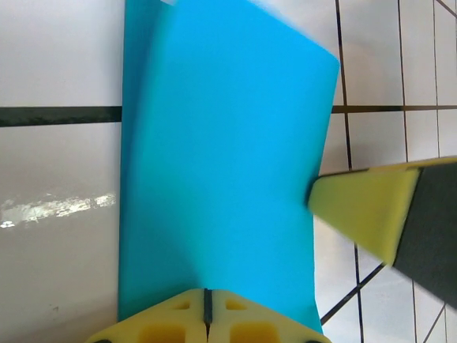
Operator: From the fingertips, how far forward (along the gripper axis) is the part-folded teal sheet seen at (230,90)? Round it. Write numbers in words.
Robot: Four centimetres.
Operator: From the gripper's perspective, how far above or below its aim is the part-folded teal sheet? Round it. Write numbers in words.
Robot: Up six centimetres.
